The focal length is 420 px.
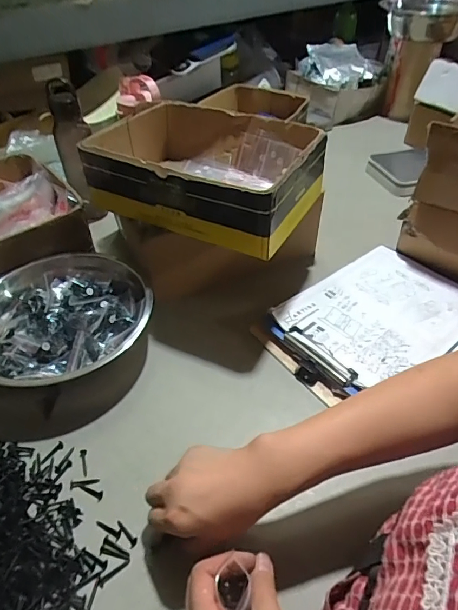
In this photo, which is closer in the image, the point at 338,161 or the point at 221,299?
the point at 221,299

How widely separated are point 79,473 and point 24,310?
249 millimetres

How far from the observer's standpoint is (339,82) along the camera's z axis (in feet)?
4.01

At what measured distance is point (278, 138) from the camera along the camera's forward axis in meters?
0.69

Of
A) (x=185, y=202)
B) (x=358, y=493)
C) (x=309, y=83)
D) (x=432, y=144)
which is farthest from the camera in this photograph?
(x=309, y=83)

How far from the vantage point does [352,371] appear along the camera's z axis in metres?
0.55

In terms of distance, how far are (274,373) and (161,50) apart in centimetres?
87.3

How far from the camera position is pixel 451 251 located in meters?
0.66

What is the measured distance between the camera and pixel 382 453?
37.4 centimetres

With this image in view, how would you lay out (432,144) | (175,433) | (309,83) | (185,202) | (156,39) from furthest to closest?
(309,83) → (156,39) → (432,144) → (185,202) → (175,433)

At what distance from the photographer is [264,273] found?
2.300 feet

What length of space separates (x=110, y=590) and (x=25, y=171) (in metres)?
0.72

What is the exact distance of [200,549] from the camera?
421 millimetres

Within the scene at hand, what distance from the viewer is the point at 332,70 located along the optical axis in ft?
4.10

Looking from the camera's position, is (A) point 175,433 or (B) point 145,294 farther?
(B) point 145,294

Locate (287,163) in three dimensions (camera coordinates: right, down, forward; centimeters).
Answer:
(9.4, -22.9, 68.5)

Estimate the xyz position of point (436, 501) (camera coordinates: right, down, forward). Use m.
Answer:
(0.125, 0.119, 0.256)

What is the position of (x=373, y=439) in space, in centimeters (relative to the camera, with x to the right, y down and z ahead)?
(12.4, 11.6, 36.5)

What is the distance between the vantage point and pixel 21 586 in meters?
0.38

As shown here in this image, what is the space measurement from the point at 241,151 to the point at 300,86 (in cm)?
63.7

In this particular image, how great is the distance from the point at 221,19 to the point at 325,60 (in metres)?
0.42

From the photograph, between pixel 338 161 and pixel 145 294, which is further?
pixel 338 161

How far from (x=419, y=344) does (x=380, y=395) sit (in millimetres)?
263
